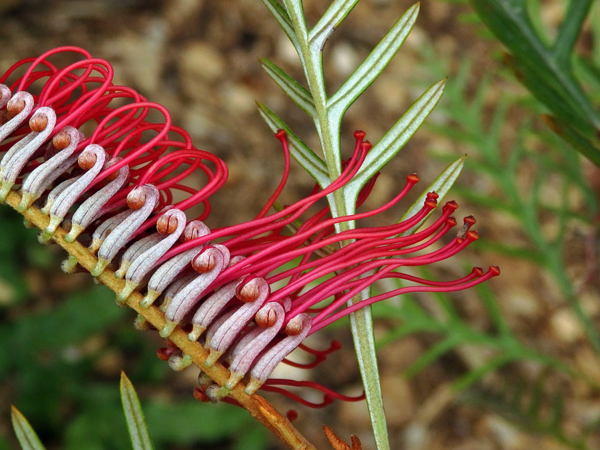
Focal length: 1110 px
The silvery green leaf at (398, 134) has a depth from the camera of 11.1 centimetres.
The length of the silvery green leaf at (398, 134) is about 1.4 centimetres.
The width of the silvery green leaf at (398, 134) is 0.2 centimetres.
